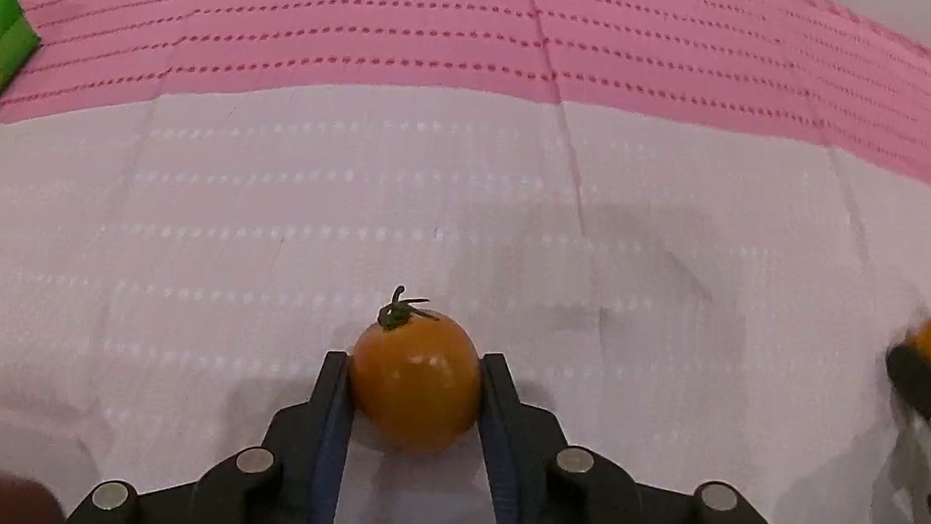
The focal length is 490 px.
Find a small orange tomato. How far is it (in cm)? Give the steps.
Pixel: (416, 387)
Edge pixels: (361, 335), (475, 421)
Apparent span = √((475 - 361)² + (421 - 335)²) = 143 px
Real span ≈ 3.1 cm
Distance from the camera = focal length × real span / apparent span = 490 × 3.1 / 143 = 10.6 cm
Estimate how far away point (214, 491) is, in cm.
6.5
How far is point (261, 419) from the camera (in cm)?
11.9
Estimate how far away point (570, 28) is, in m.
0.19
